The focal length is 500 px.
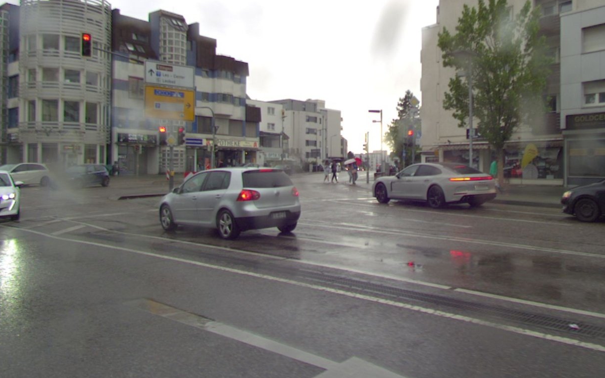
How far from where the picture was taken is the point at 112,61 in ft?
176

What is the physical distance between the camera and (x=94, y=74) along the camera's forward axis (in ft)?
167

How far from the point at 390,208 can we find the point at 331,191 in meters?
7.40

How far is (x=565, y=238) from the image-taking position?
8.25m

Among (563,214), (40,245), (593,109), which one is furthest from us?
(593,109)

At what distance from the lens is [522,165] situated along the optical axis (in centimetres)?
2912

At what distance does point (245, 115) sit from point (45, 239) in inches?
2248

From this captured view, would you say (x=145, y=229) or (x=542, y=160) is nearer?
(x=145, y=229)

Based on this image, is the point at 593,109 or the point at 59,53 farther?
the point at 59,53

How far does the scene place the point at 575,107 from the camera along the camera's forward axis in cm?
2455

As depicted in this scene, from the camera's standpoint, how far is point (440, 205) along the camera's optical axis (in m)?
14.5

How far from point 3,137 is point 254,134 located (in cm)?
2842

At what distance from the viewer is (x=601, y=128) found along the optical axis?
2350cm

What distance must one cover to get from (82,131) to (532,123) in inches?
1600

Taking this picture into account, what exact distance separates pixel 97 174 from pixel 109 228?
71.6 ft

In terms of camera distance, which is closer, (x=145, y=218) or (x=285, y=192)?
(x=285, y=192)

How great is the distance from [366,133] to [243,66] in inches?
1409

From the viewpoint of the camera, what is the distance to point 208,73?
62208 mm

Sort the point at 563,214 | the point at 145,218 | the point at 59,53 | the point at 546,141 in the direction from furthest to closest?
the point at 59,53 > the point at 546,141 > the point at 145,218 > the point at 563,214

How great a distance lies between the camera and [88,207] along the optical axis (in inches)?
675

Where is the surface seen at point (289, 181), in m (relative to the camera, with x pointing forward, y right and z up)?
(10.70, -0.25, 0.16)

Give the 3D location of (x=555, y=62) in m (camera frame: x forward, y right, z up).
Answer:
(26.98, 14.55, 7.03)

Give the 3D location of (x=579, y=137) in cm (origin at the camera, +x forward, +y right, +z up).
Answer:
(2466, 1451, 261)
